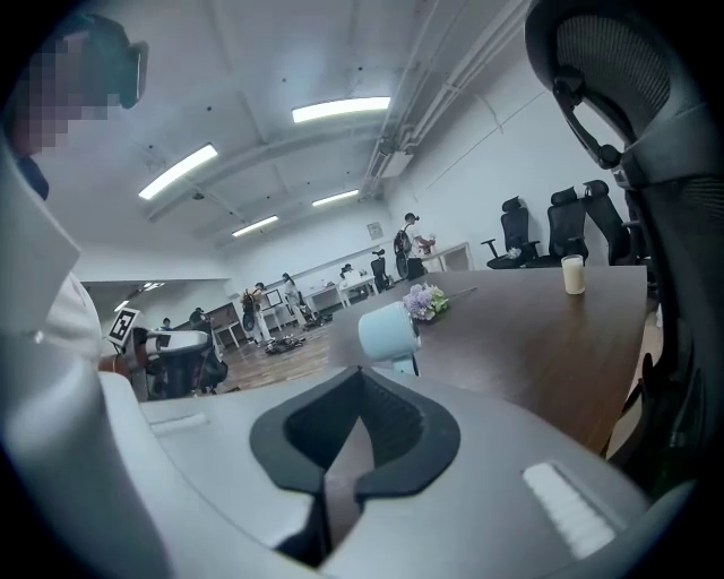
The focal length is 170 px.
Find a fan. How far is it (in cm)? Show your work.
Location: (390, 330)
Endpoints: (365, 354), (416, 334)
Span in the image = √((416 − 365)² + (354 − 334)²) = 55 px
True span ≈ 5.8 cm
Distance from the camera = focal length × true span ÷ span in the image = 170 × 5.8 ÷ 55 = 17.9 cm
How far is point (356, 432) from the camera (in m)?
0.215
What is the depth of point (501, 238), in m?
2.201
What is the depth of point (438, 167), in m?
2.867
